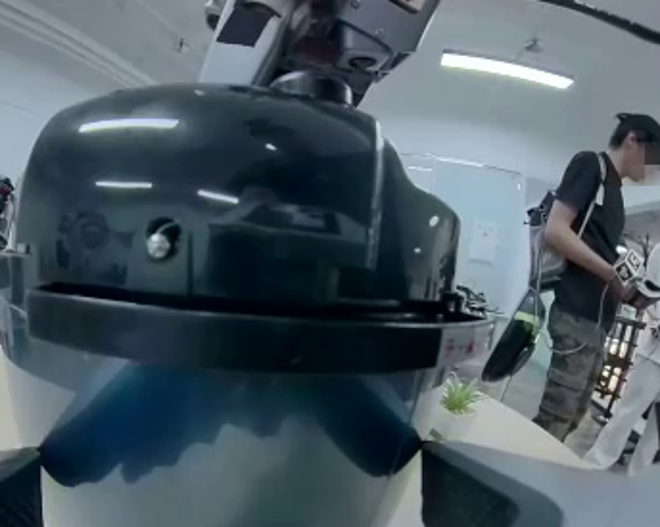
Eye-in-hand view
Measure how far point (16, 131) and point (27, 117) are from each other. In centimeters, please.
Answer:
19.7cm
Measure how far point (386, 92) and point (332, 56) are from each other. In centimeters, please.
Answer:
444.9cm
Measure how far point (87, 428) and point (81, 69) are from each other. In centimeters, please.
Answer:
414.3cm
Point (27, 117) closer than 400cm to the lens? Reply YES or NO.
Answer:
YES
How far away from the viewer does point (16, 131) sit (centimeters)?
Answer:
164.6cm
